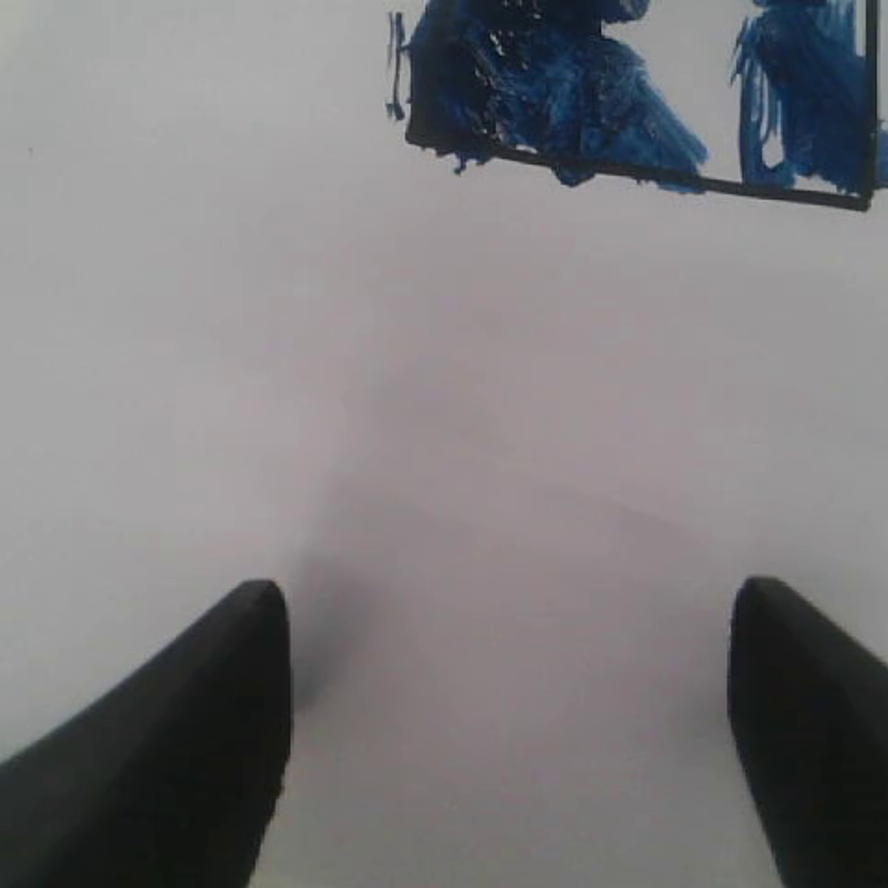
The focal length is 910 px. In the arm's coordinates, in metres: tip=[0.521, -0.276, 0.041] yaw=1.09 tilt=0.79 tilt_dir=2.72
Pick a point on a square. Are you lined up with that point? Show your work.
Square: at (641, 95)
Going straight down, the gripper lands at: (513, 657)
Offset right in the image ≈ 0.023 m
Offset up in the image ≈ 0.098 m
Image right, in the arm's axes = (cos(yaw), sin(yaw)) = (cos(1.09), sin(1.09)) = (0.462, 0.887)
Image up, in the arm's axes = (-sin(yaw), cos(yaw)) = (-0.887, 0.462)
Move = offset right × image right + offset up × image up = 0.023 × (0.462, 0.887) + 0.098 × (-0.887, 0.462) = (-0.076, 0.066) m
Goal = tip + move = (0.521, -0.276) + (-0.076, 0.066) = (0.445, -0.210) m
Distance to move = √((-0.076)² + 0.066²) = 0.101 m
Lined up (within 0.02 m)? 0.101 ≥ 0.02, so no
